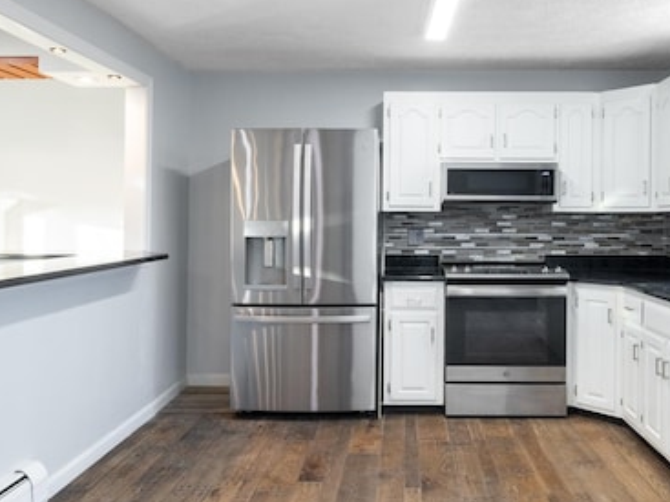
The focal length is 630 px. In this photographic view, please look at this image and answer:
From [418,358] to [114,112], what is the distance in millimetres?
3037

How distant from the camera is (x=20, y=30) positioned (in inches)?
114

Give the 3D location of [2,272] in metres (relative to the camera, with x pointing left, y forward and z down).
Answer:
(1.30, 2.76, 0.08)

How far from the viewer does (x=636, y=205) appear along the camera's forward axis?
12.7 feet

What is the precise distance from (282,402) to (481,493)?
1.59m

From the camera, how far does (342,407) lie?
13.5ft

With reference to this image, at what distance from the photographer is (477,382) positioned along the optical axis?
4.02 m

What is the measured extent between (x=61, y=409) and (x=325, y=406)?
1.52m

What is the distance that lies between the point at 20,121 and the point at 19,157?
284 mm

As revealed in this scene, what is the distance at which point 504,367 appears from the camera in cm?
398

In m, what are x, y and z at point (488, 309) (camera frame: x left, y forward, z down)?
(-0.99, 3.97, 0.37)

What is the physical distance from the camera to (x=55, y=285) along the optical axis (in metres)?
3.19

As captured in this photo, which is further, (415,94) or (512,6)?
(415,94)

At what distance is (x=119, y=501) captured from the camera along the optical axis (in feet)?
10.2

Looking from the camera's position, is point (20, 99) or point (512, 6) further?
point (20, 99)

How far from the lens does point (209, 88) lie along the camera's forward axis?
489 cm

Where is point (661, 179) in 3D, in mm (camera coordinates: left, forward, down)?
(-2017, 3612, -433)

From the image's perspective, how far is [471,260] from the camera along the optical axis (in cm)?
458

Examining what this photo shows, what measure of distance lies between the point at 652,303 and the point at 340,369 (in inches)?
76.4

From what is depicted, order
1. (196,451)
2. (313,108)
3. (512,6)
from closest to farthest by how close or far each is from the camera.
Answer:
(512,6)
(196,451)
(313,108)

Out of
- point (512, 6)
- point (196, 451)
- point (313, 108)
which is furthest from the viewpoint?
point (313, 108)

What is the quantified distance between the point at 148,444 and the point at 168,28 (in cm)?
236

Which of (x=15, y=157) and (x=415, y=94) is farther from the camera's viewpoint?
(x=15, y=157)
